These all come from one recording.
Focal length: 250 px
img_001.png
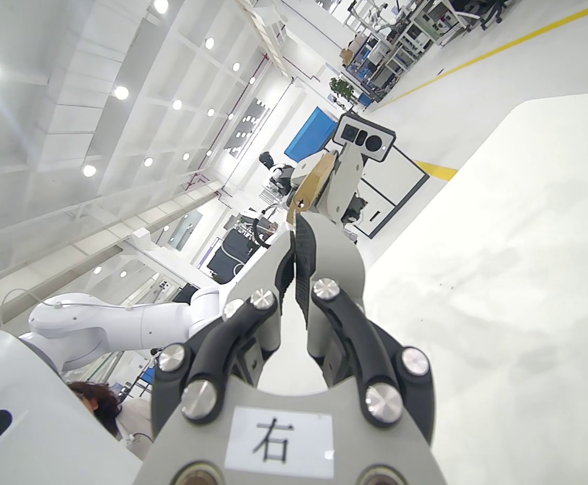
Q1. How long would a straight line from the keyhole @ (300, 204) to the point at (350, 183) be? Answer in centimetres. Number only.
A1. 6.3

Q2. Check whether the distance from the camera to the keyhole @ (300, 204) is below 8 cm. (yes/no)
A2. no

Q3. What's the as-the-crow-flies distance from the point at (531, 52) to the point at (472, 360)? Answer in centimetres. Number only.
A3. 275.8

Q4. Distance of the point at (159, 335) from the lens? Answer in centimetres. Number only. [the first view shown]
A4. 51.0

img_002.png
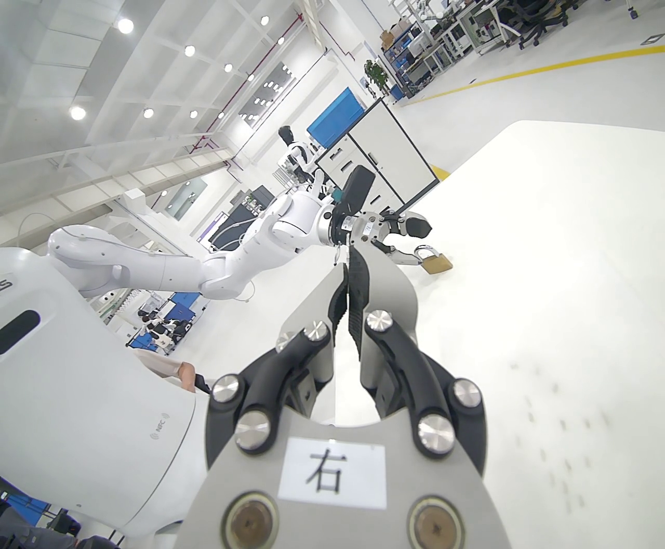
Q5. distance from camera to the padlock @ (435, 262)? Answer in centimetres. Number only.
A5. 40.5

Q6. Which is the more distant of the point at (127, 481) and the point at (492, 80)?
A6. point at (492, 80)

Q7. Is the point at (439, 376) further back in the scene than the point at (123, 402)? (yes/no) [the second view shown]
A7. no

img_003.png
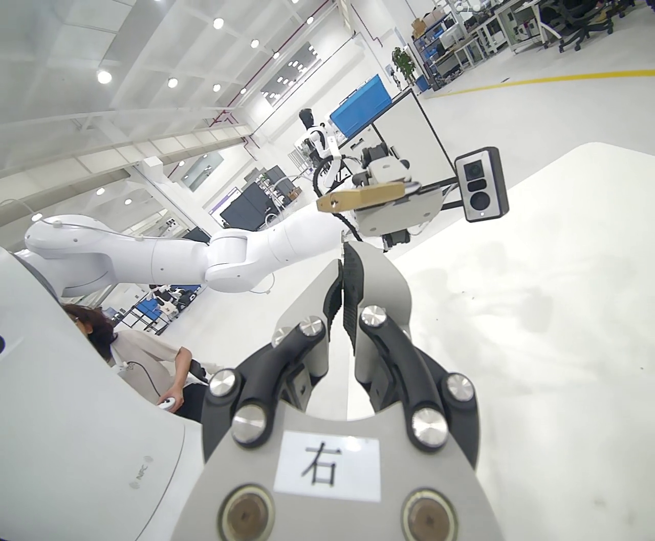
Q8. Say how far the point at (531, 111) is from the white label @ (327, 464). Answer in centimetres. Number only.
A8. 317.1

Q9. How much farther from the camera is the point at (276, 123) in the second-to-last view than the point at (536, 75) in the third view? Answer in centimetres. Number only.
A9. 316.8

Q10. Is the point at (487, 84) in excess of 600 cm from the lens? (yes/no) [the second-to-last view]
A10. no

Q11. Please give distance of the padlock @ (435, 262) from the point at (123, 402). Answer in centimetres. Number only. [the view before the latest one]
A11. 52.2

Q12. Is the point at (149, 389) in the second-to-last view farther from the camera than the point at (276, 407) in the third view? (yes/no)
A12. yes

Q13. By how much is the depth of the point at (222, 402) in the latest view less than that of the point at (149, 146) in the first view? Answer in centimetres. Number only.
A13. 438.3

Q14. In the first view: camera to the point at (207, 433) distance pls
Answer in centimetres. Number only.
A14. 5.2

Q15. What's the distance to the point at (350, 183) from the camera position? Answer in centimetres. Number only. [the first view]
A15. 20.6

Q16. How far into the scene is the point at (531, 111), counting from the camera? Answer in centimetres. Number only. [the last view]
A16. 214.9

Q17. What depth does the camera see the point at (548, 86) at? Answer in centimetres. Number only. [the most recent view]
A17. 223.7

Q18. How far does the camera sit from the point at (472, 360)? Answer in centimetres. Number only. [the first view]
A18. 29.0

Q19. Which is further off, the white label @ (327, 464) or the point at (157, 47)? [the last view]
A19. point at (157, 47)

